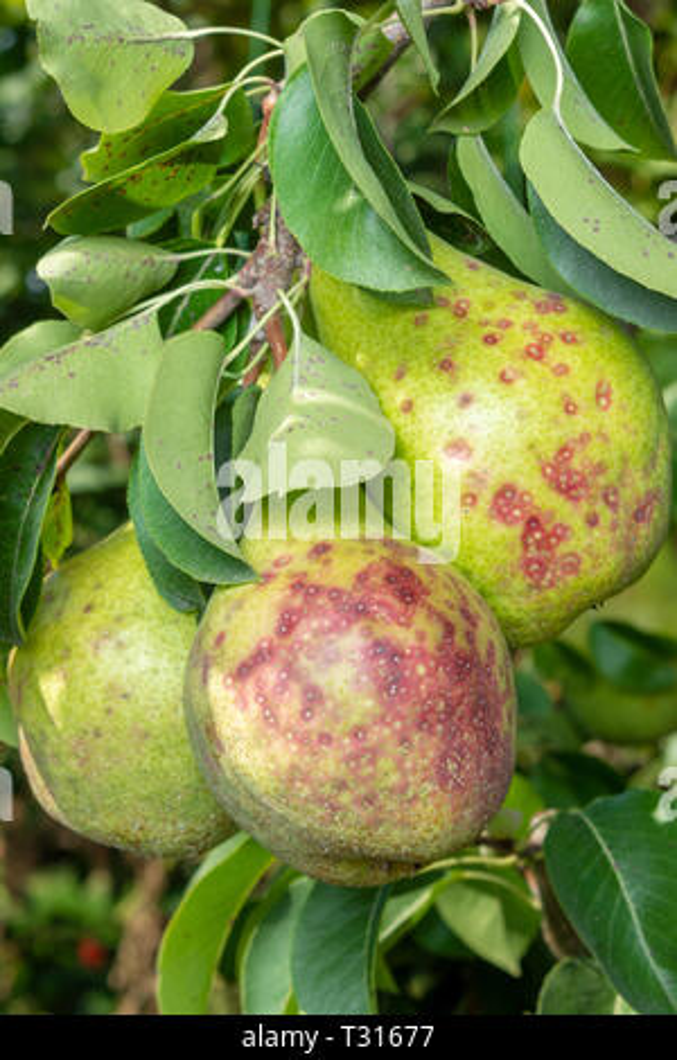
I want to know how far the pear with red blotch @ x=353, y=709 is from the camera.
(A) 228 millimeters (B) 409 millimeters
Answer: B
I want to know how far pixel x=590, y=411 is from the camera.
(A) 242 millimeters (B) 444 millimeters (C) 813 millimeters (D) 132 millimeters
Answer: B
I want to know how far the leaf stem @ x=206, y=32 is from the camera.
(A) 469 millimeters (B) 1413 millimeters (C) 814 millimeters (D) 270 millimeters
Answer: A
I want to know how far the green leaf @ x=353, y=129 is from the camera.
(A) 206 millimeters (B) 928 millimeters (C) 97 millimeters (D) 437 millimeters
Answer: D
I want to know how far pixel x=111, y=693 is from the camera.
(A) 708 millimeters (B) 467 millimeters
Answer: B
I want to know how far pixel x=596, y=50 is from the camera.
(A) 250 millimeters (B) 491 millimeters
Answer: B
